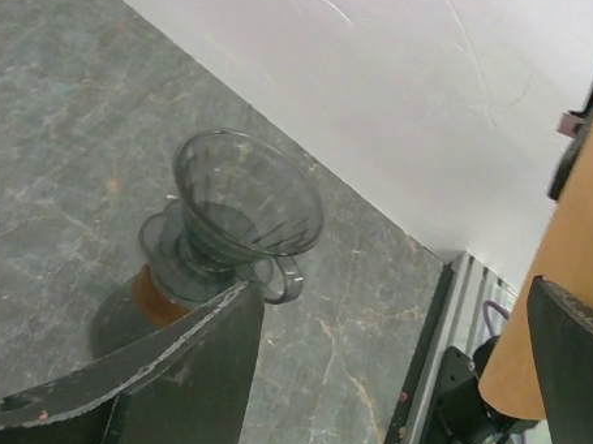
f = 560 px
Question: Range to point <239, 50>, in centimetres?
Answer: I'd estimate 83cm.

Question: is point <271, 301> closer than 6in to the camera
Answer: no

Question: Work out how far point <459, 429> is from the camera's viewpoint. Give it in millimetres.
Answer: 579mm.

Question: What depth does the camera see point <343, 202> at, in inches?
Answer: Close to 30in.

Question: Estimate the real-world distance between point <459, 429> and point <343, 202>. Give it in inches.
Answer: It's about 13in.

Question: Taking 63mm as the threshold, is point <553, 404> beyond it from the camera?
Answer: yes

